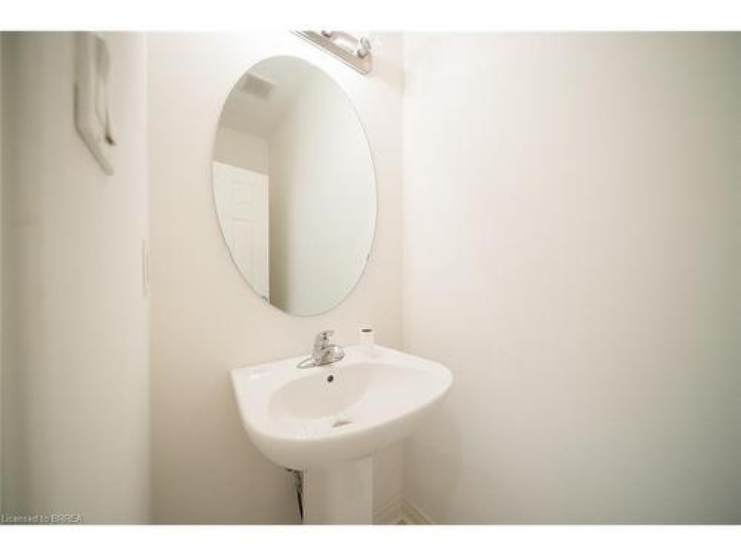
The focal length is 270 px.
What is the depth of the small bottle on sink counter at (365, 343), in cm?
96.4
